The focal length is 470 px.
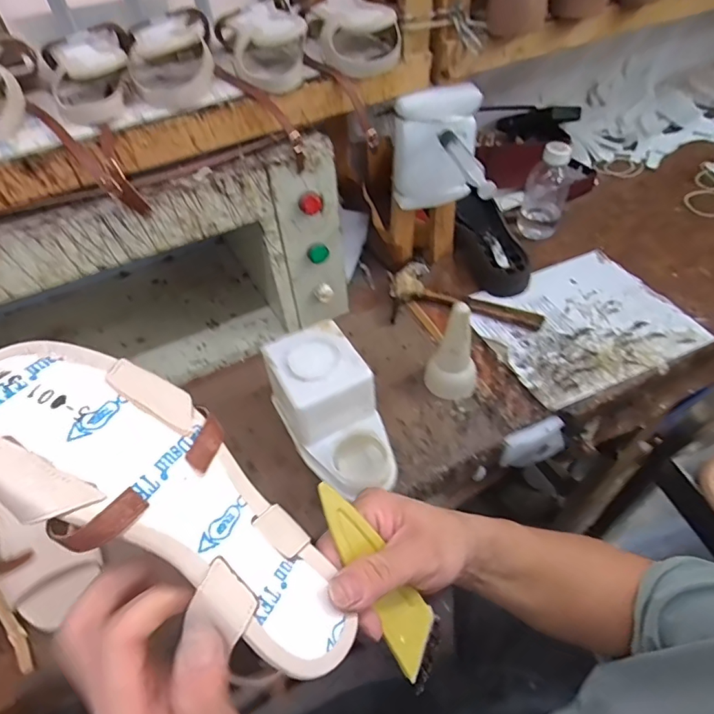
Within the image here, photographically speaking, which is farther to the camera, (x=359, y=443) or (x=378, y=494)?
(x=359, y=443)

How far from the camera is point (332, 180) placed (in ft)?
1.917

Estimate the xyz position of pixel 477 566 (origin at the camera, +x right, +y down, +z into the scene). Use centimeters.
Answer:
(8.4, 14.5, 32.6)

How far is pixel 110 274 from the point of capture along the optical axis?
33.63 inches

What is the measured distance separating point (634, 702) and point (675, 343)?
1.695ft

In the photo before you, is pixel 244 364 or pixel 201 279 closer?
pixel 244 364

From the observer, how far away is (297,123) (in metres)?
0.542

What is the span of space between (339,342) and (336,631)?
0.359 m

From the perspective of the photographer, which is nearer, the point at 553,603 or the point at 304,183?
the point at 553,603

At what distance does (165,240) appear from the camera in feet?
1.750

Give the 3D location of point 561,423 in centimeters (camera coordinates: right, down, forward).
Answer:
(27.0, 8.8, 62.3)

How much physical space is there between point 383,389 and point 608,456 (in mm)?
526

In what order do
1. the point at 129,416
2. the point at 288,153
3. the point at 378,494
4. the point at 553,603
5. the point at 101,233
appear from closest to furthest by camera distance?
the point at 129,416 < the point at 378,494 < the point at 553,603 < the point at 101,233 < the point at 288,153

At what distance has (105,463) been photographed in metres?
0.225

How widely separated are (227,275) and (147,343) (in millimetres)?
184

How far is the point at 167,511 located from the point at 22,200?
0.407m

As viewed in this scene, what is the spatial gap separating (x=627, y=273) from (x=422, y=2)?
0.508 meters

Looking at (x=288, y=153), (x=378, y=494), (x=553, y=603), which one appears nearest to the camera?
(x=378, y=494)

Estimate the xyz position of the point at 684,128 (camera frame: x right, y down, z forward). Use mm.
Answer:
(768, -536, 1104)

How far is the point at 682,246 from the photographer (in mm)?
864

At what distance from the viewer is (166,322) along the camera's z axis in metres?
0.755

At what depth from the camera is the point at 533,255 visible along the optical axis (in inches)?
33.72

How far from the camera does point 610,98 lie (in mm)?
1082
